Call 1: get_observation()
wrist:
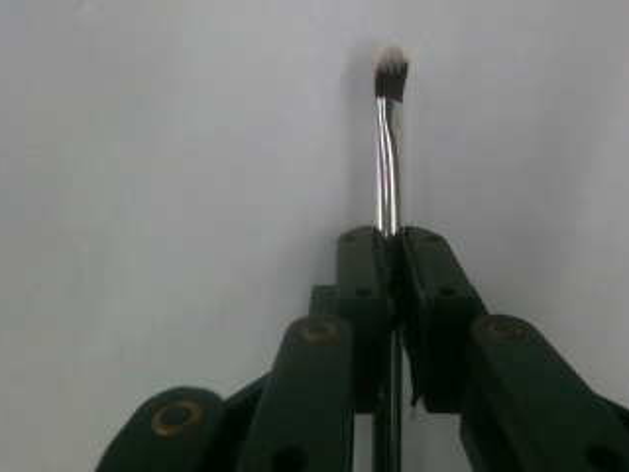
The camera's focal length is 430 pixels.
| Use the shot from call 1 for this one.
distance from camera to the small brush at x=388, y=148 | 4 in. |
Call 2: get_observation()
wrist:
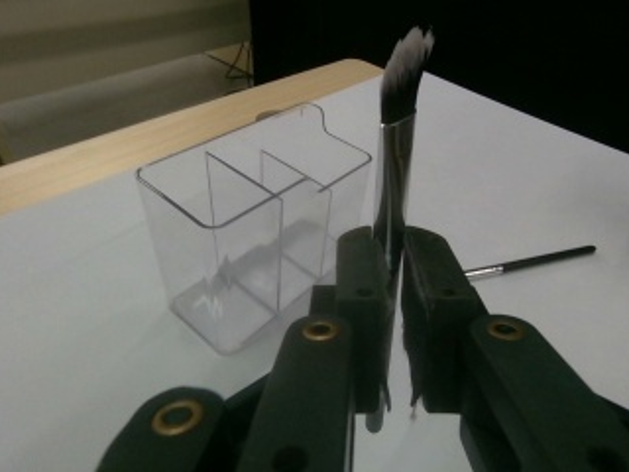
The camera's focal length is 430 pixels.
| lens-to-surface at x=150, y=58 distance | 60 in. |
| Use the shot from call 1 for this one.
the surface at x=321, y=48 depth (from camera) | 4 in. |
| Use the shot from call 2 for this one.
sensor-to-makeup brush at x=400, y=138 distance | 3 in. |
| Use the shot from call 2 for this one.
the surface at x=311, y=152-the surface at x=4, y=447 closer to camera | The surface at x=4, y=447. |
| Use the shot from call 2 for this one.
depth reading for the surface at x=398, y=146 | 3 in. |
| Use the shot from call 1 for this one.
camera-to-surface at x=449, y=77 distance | 4 in. |
